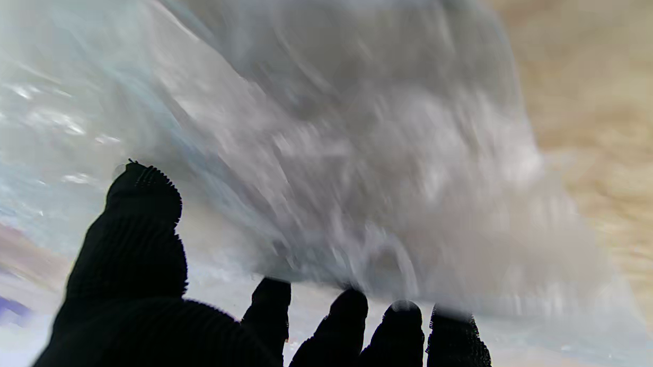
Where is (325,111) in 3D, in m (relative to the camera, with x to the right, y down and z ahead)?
(0.000, -0.019, 0.076)

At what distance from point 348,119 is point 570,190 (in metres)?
0.072

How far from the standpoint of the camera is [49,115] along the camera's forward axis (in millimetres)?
96

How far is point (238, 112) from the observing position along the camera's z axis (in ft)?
0.266

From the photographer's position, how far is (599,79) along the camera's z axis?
0.064 meters

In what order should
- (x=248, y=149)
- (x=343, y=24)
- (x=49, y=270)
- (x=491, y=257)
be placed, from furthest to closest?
(x=49, y=270)
(x=491, y=257)
(x=248, y=149)
(x=343, y=24)

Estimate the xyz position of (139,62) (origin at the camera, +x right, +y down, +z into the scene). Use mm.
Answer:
(-48, -31, 73)

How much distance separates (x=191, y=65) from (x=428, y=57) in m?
0.056

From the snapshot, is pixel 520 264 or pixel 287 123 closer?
pixel 287 123

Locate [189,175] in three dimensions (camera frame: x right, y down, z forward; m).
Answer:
(-0.051, -0.003, 0.107)

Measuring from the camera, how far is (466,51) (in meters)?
0.064

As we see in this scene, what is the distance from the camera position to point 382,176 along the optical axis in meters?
0.091

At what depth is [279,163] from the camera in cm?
9.5

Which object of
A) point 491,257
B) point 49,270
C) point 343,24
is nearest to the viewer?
point 343,24

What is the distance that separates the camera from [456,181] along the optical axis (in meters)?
0.088

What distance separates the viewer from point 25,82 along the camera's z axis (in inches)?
3.38

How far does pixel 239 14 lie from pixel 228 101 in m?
0.022

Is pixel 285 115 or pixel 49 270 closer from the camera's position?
pixel 285 115

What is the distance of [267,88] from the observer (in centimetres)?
7.3

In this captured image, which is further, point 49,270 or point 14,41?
point 49,270

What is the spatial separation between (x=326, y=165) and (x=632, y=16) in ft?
0.235

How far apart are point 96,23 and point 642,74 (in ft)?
0.409
